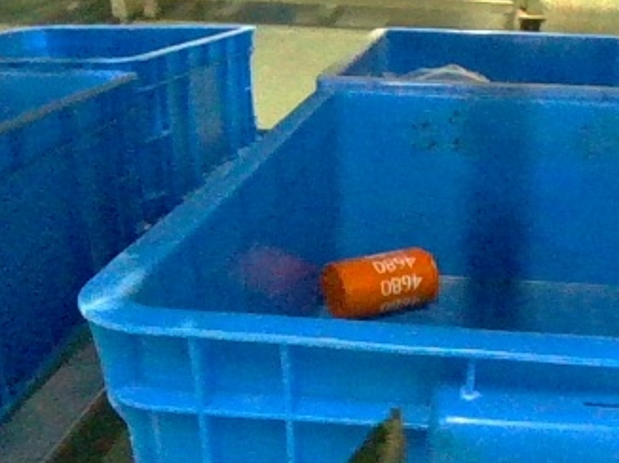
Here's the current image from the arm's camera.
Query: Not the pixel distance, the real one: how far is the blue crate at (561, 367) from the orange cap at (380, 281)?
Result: I get 36.5 centimetres.
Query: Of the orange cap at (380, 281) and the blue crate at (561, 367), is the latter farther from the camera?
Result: Nope.
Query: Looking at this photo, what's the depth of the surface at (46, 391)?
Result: Roughly 46.4 centimetres.
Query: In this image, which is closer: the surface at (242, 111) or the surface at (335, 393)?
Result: Going with the surface at (335, 393).
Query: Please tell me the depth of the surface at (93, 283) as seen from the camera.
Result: The camera is 25.2 centimetres from the surface at (93, 283).
